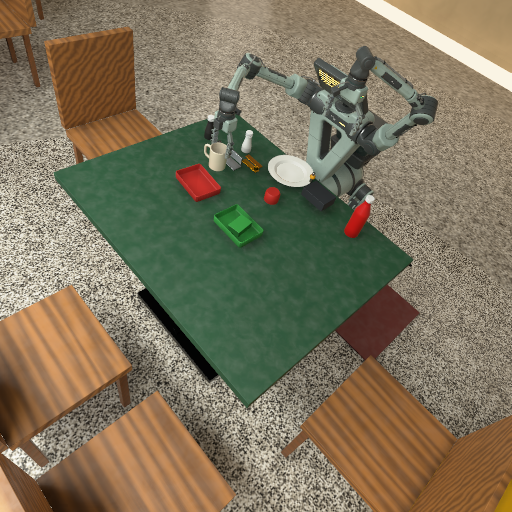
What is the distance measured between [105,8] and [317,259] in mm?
4047

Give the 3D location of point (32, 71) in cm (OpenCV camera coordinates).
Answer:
(-171.0, -141.2, 313.7)

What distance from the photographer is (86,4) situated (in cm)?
421.7

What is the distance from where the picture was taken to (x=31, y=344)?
5.133 ft

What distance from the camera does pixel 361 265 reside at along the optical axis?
1.730m

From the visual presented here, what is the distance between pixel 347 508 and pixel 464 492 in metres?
0.784

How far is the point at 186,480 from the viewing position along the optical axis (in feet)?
4.556

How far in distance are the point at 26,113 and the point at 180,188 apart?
6.537 ft

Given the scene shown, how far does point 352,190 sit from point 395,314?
2.713 ft

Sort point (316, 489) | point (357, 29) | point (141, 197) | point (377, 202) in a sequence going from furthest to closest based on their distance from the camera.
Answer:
1. point (357, 29)
2. point (377, 202)
3. point (316, 489)
4. point (141, 197)

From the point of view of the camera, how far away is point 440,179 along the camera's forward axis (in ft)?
11.613

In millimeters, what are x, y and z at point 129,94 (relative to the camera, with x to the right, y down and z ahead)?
(-760, -971, 2464)

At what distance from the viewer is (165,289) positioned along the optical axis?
4.846ft

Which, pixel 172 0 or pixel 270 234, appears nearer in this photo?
pixel 270 234

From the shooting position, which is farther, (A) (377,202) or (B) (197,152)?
(A) (377,202)

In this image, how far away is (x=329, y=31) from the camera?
16.315ft

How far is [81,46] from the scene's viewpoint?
6.789ft

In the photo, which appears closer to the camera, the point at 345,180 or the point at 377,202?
the point at 345,180

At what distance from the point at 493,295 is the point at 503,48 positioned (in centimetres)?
405.3

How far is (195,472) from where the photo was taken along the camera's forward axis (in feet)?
4.621

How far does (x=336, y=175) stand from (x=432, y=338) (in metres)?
1.177

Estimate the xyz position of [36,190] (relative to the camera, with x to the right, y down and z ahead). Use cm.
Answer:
(-139.9, -41.7, 261.3)

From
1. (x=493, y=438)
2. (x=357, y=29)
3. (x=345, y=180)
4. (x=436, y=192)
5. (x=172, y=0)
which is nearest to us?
(x=493, y=438)
